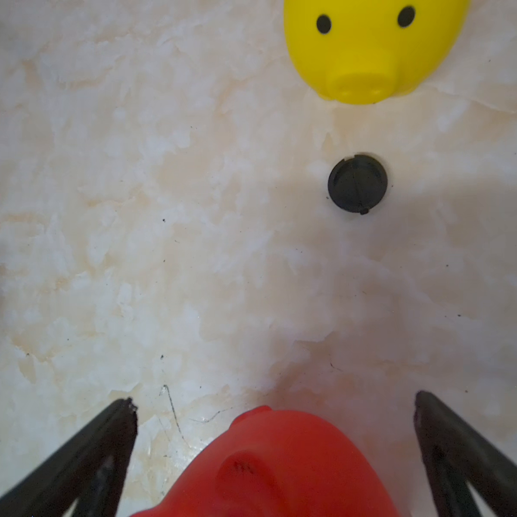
If the black disc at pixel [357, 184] were moved farther out on its current side of the gripper, which way would it go in the image, left or right?
=> Right
Which direction, left or right, in the camera's frame, would you tell someone to slide the gripper so it sits level with the black disc side to side?
=> Right
To keep the snout in view, which half of the photo should you cover, the right or left?
=> Left
